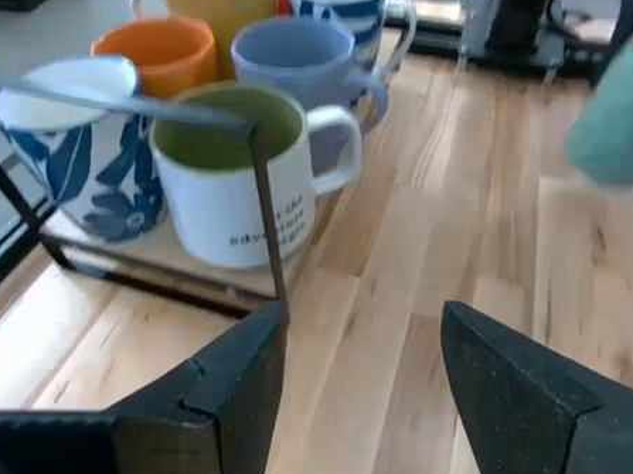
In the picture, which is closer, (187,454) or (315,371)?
(187,454)

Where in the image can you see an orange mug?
(162,55)

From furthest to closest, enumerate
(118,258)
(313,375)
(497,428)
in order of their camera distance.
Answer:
1. (118,258)
2. (313,375)
3. (497,428)

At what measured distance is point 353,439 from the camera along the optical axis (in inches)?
11.08

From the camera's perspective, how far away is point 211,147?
0.271 m

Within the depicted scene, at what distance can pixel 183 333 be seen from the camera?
1.102ft

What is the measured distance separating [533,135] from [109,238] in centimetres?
42.5

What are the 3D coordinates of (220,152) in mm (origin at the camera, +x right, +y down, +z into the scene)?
(-56, -49, 269)

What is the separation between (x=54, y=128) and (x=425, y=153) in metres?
0.335

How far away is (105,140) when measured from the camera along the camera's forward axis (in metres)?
0.266

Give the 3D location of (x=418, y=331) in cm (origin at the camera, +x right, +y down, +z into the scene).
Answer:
(7.4, 6.9, 33.1)

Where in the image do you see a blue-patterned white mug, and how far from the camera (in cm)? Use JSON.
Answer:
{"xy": [85, 140], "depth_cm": 26.1}

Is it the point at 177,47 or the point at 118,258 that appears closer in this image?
the point at 118,258

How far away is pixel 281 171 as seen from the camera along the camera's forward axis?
26.4cm

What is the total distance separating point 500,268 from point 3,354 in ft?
1.240

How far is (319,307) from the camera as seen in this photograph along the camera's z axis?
34.8 centimetres

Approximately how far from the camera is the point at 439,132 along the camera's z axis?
49.2cm

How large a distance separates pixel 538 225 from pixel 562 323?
9.9cm

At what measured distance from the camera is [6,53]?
2.512 m
